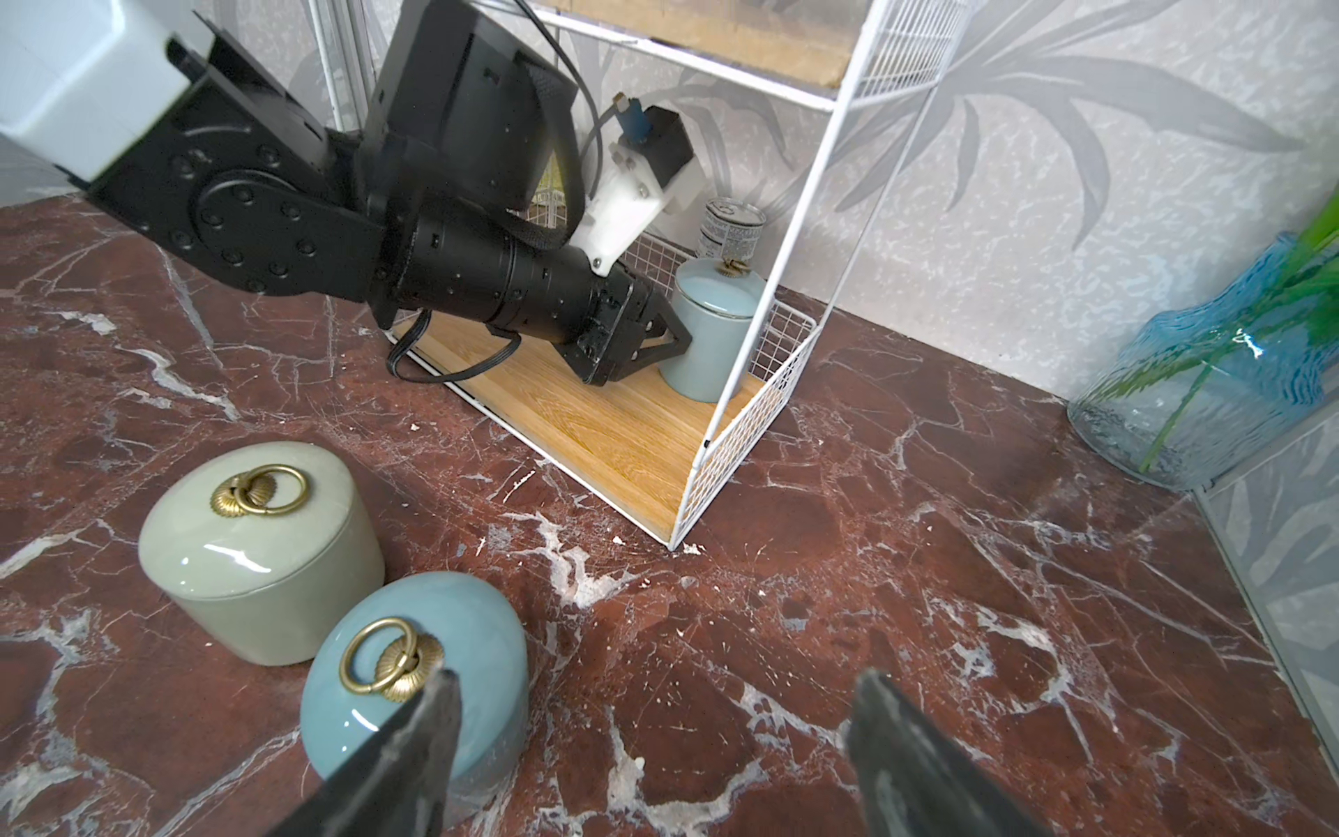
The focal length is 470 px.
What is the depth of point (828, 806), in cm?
23.4
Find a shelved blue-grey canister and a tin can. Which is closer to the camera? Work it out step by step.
Shelved blue-grey canister: at (718, 289), depth ≈ 35.3 cm
Tin can: at (732, 219), depth ≈ 55.4 cm
Compare the depths: 35.3 < 55.4
Closer: shelved blue-grey canister
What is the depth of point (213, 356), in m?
0.36
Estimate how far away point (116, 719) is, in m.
0.21
